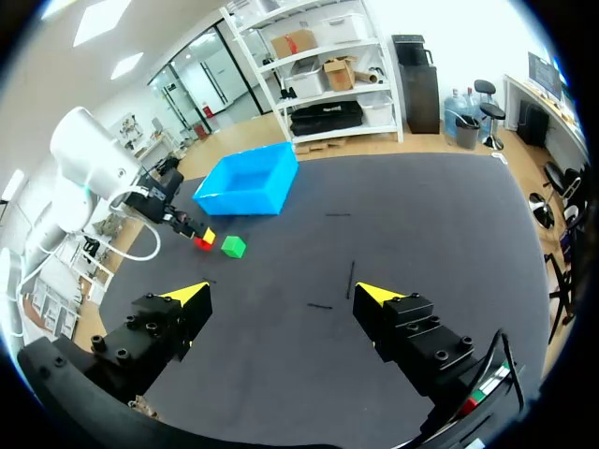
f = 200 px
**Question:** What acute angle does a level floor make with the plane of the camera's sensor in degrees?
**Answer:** 44°

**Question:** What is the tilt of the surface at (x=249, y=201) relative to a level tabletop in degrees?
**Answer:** 88°

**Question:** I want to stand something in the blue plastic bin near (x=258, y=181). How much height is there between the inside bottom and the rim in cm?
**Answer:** 7.2 centimeters

